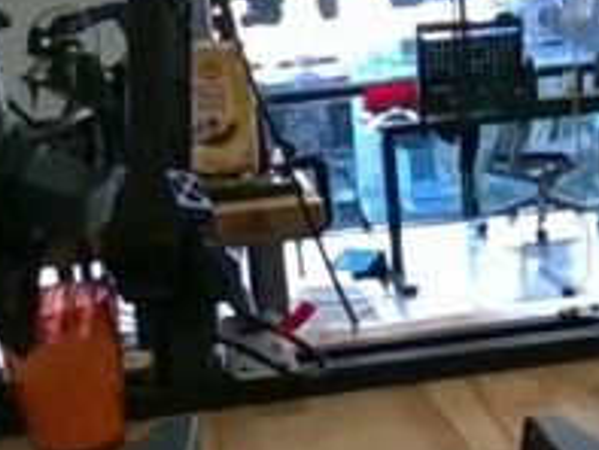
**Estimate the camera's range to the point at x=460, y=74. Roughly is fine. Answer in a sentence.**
Seen from the camera, the point at x=460, y=74 lies at a depth of 3.6 meters.

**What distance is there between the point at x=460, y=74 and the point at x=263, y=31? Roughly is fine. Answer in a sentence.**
The direct distance between the point at x=460, y=74 and the point at x=263, y=31 works out to 0.8 meters.

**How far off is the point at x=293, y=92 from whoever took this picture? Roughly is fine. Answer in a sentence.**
The distance between the camera and the point at x=293, y=92 comes out to 3.7 meters.

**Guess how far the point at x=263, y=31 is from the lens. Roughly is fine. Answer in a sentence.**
The point at x=263, y=31 has a depth from the camera of 3.8 meters.

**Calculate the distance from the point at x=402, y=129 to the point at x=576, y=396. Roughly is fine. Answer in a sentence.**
Measured in 3D, the distance from the point at x=402, y=129 to the point at x=576, y=396 is 2.9 meters.

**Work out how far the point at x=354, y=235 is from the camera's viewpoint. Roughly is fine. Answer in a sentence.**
From the lens, the point at x=354, y=235 is about 3.7 meters away.

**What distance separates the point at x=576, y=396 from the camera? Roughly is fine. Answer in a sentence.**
The point at x=576, y=396 is at a depth of 0.7 meters.

